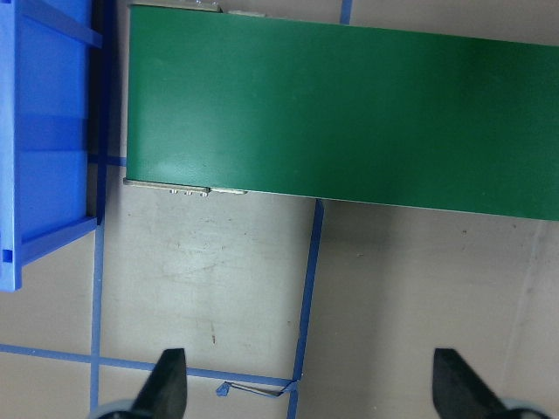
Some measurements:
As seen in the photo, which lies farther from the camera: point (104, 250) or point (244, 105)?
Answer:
point (104, 250)
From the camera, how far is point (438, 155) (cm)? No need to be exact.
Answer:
roughly 36 centimetres
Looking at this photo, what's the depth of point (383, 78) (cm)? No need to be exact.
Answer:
roughly 35 centimetres
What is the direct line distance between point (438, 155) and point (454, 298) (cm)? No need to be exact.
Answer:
roughly 18 centimetres
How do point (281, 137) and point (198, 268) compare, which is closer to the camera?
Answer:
point (281, 137)
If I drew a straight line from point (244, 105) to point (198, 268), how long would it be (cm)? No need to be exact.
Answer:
roughly 20 centimetres
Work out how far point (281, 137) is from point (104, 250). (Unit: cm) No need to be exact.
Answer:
roughly 25 centimetres
